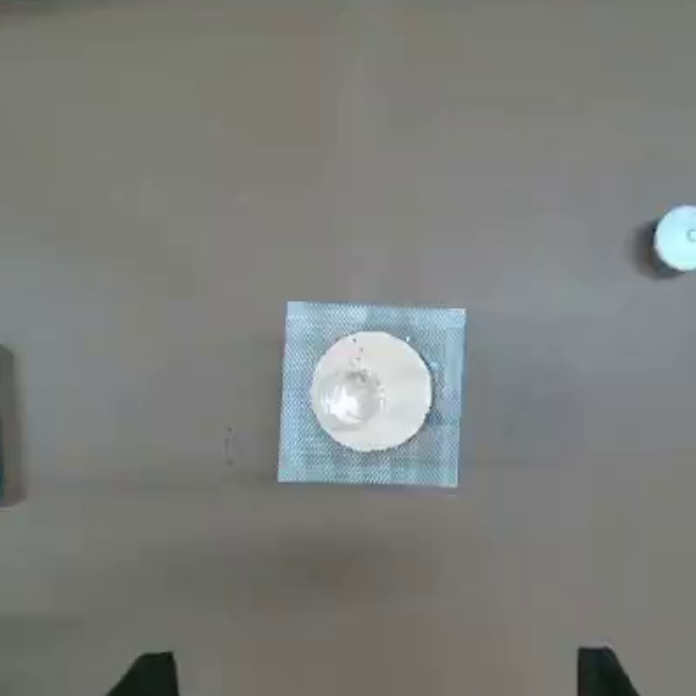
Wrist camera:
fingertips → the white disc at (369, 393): 319 mm
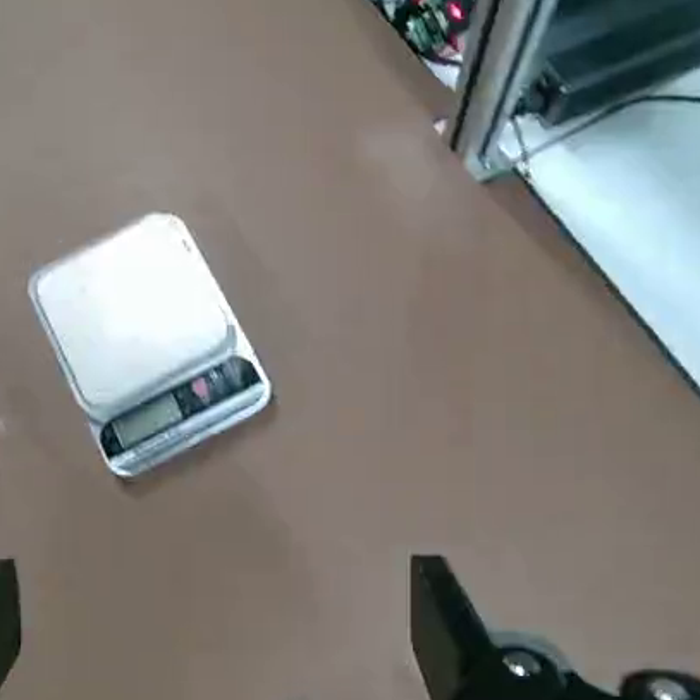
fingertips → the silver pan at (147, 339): 410 mm
